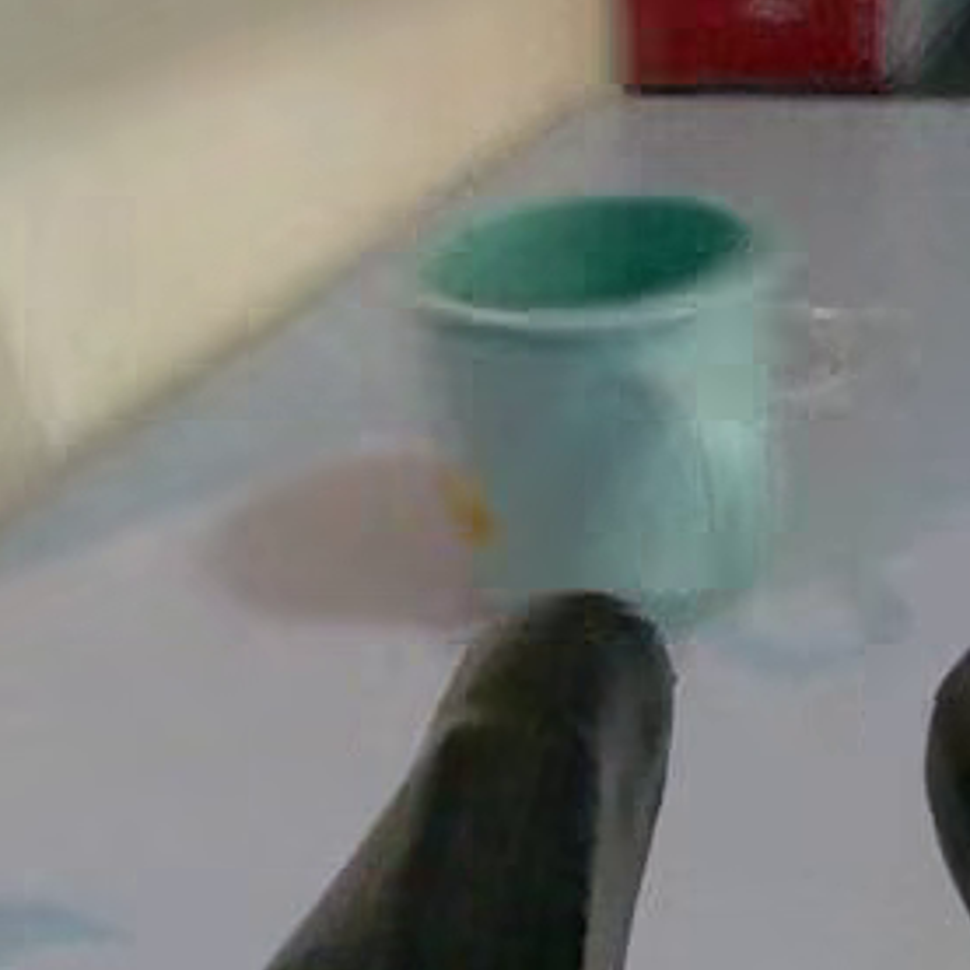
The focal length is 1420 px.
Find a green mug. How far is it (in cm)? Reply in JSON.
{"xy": [600, 379], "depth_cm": 28.1}
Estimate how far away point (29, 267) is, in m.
0.398
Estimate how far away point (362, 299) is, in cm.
51.3
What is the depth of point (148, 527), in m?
0.386
